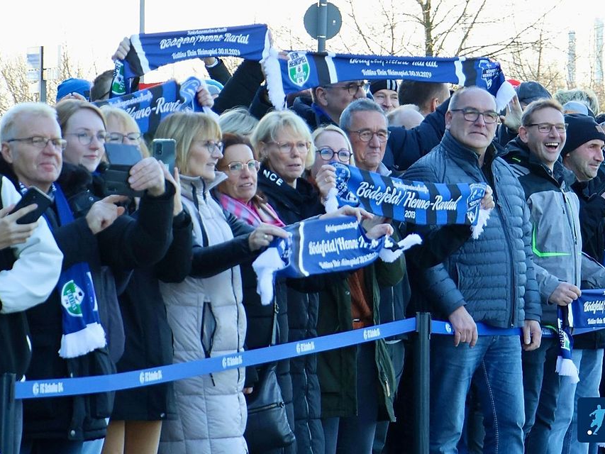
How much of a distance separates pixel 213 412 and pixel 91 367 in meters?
1.10

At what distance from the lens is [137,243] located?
843cm

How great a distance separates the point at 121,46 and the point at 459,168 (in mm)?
3328

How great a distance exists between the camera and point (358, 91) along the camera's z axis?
1429 cm

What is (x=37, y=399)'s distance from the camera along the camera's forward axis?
26.4ft

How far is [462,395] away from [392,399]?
0.94 meters

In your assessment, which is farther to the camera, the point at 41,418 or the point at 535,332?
the point at 535,332

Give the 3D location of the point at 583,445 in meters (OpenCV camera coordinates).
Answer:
(2.05, 1.59, 14.28)

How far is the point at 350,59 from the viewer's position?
14.7 metres

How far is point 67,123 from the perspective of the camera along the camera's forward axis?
29.8ft

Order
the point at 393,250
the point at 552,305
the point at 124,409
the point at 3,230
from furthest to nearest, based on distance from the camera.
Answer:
the point at 552,305, the point at 393,250, the point at 124,409, the point at 3,230

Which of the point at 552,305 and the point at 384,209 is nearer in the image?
the point at 384,209

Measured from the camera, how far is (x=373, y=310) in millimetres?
11358

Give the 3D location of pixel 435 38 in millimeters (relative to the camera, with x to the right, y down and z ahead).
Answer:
(2717, -3838, 39910)

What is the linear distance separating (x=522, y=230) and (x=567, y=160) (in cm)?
242

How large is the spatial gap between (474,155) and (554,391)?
6.65 feet

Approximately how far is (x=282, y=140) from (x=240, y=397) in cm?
190

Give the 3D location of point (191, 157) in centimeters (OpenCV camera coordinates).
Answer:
(-55, -34, 962)

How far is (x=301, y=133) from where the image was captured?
10.9 metres

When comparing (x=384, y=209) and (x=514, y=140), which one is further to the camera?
(x=514, y=140)

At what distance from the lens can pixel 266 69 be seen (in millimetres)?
14406

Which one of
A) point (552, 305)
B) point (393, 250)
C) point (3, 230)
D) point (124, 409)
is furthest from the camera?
point (552, 305)

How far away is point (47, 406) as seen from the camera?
8040mm
